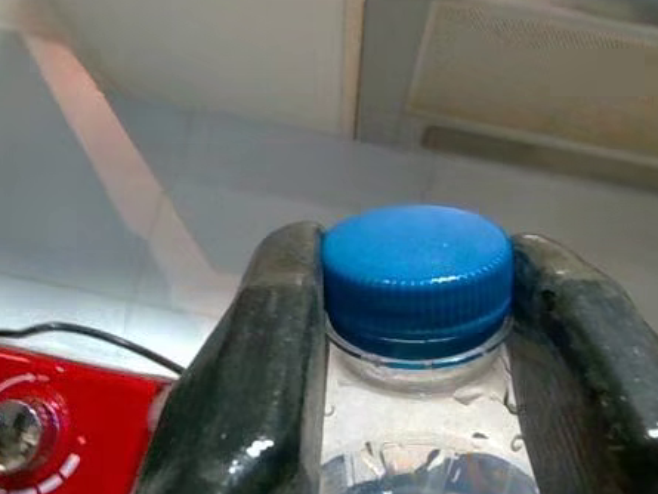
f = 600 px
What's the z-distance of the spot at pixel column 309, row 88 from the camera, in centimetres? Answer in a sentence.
The camera is separated from the spot at pixel column 309, row 88 by 61.6 centimetres.
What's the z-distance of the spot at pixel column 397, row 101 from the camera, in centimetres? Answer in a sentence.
The camera is separated from the spot at pixel column 397, row 101 by 62.0 centimetres.
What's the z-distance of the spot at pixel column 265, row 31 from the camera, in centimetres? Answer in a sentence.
The camera is separated from the spot at pixel column 265, row 31 by 52.7 centimetres.
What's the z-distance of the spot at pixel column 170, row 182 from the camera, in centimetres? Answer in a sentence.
The camera is separated from the spot at pixel column 170, row 182 by 69.7 centimetres.
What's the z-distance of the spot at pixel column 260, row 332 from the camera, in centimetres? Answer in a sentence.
The camera is separated from the spot at pixel column 260, row 332 by 6.4 centimetres.
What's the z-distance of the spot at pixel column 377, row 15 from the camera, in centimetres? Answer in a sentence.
The camera is separated from the spot at pixel column 377, row 15 by 47.0 centimetres.
